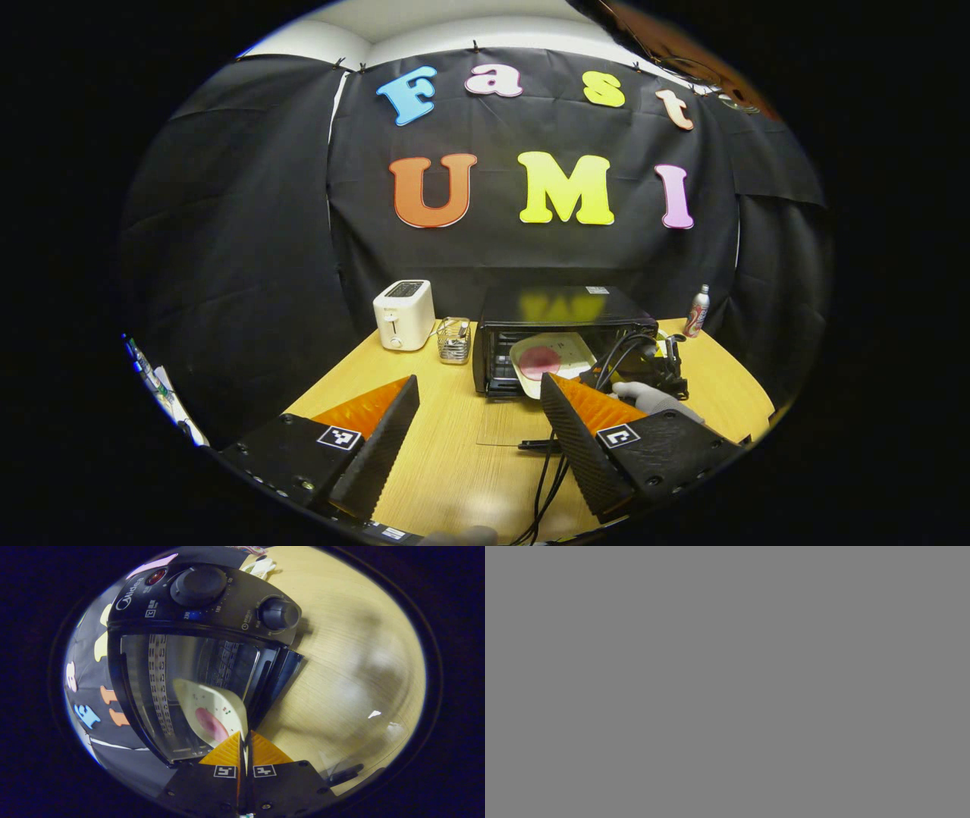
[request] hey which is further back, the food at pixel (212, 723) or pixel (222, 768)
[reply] the food at pixel (212, 723)
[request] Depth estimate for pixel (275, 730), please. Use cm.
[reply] roughly 20.4 cm
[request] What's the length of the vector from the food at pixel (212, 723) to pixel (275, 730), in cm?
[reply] roughly 11.4 cm
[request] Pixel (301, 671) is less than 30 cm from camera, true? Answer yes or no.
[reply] yes
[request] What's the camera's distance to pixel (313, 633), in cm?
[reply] roughly 12.9 cm
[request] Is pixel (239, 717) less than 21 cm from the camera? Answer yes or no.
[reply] yes
